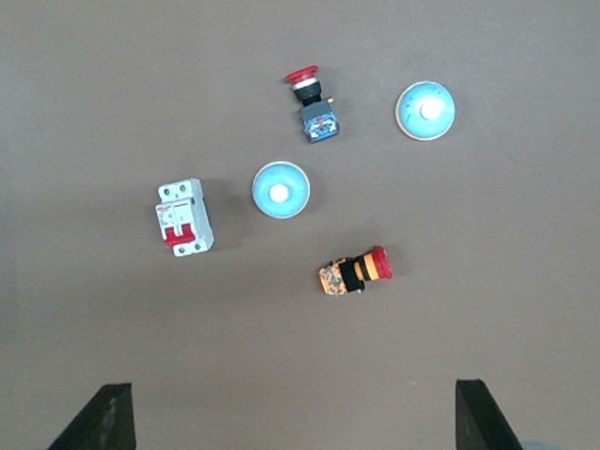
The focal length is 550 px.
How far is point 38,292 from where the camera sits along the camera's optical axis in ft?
2.144

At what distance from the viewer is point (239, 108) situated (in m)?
0.606

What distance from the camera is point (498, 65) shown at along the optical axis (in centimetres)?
58.3

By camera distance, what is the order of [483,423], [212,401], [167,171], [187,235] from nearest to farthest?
1. [483,423]
2. [187,235]
3. [167,171]
4. [212,401]

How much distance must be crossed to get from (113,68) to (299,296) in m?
0.329

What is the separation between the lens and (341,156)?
0.610 m

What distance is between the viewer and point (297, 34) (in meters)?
0.589

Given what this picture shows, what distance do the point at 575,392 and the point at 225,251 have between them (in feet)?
1.466

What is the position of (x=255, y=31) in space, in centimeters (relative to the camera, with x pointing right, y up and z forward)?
(-4.9, 21.2, 59.0)

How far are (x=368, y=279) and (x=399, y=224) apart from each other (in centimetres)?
7.3

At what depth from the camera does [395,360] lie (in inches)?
25.54

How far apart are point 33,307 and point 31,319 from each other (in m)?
0.014

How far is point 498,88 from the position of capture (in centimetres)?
58.8

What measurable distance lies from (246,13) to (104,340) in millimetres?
409

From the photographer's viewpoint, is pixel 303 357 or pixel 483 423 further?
pixel 303 357

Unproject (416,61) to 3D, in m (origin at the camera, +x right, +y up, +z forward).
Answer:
(0.129, 0.180, 0.587)

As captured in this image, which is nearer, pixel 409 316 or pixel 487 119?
pixel 487 119

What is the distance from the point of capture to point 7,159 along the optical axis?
62.7 centimetres

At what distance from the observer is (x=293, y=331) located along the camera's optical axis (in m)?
0.649

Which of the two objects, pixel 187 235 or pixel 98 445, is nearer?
pixel 98 445

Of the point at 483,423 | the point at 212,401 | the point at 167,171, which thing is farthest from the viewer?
the point at 212,401

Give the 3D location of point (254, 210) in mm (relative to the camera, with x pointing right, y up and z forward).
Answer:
(-51, 17, 625)

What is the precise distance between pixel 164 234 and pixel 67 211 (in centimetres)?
14.6
